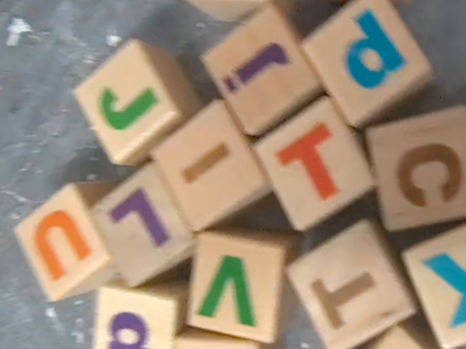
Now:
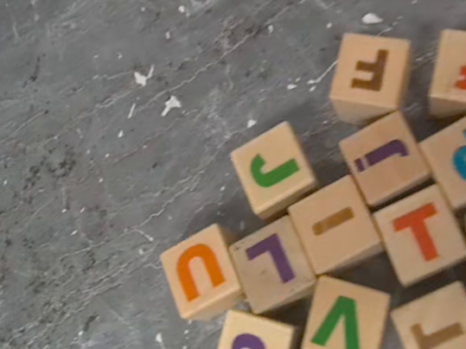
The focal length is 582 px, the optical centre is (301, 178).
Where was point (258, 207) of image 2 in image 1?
[117, 156]
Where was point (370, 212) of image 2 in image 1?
[250, 145]
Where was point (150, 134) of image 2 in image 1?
[0, 71]
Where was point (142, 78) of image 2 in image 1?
out of view
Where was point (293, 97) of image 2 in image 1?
out of view
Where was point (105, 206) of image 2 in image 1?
out of view
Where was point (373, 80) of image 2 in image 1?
out of view
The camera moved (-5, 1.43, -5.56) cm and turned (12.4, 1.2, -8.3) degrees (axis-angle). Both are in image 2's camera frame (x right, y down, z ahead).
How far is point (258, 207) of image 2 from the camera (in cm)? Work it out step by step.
Match in image 1: (117, 156)
Lens distortion: small
With the camera's turn undone = (117, 156) rotated by (-12.4, -1.2, 8.3) degrees = (97, 255)
Parallax in x = 97 − 258 = -161 px
Pixels from centre = 97 − 301 = -204 px
Depth = (focal length × move right − pixels from centre × move ahead) ÷ parallax = (582 × (-5) − (-204) × (-5.56)) ÷ (-161) = (-2910 − 1134.24) ÷ (-161) = -4044.24 ÷ (-161) = 25.1 cm
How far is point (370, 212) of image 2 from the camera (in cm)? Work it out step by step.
Match in image 1: (250, 145)
Lens distortion: small
With the camera's turn undone = (250, 145) rotated by (-12.4, -1.2, 8.3) degrees = (233, 263)
Parallax in x = 233 − 370 = -137 px
Pixels from centre = 233 − 301 = -68 px
Depth = (focal length × move right − pixels from centre × move ahead) ÷ parallax = (582 × (-5) − (-68) × (-5.56)) ÷ (-137) = (-2910 − 378.08) ÷ (-137) = -3288.08 ÷ (-137) = 24.0 cm
